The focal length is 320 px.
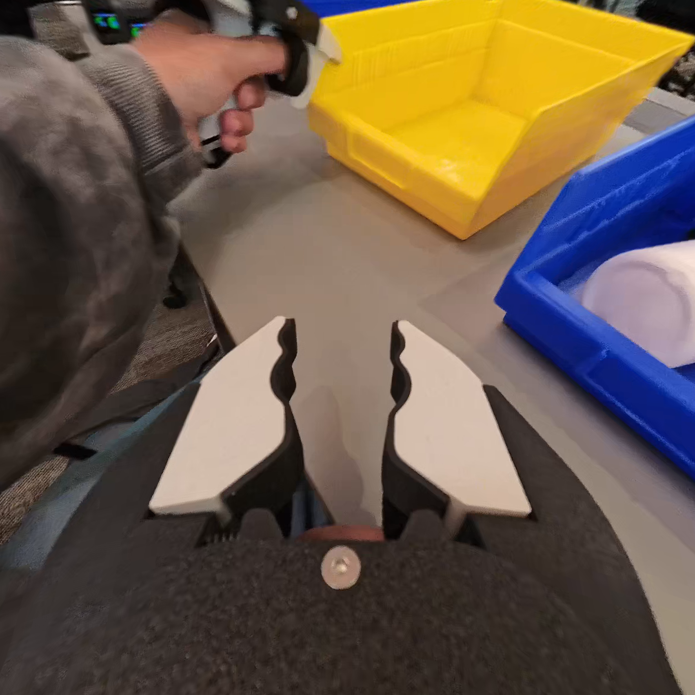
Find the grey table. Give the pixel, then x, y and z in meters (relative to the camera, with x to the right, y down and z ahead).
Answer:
(335, 237), at (-0.011, -0.095, 0.272)

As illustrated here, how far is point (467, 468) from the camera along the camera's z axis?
0.225ft

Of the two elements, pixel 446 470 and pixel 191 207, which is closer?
pixel 446 470

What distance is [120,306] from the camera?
0.185 metres

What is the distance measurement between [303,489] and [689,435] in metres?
0.188

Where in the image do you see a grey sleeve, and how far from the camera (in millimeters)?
(70, 216), 157 millimeters

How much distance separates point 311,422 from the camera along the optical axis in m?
0.183

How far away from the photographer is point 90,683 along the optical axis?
0.038 metres

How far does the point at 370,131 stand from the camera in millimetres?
271

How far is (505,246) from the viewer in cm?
27.9

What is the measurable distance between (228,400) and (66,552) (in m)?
0.041

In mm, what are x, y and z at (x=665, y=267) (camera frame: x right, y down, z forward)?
(170, -43, 171)

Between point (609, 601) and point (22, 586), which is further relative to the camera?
point (22, 586)

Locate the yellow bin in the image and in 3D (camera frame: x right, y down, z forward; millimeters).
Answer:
(457, 192), at (82, -116, 237)

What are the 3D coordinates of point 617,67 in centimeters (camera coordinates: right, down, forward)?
(28.0, -29.1, 33.2)

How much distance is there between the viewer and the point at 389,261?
26.0 centimetres

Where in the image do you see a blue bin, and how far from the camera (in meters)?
(620, 388), 0.166 meters

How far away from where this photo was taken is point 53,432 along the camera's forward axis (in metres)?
0.176

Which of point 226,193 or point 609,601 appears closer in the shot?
point 609,601

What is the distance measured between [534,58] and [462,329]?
0.390 meters

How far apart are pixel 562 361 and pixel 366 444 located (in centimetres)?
13.1
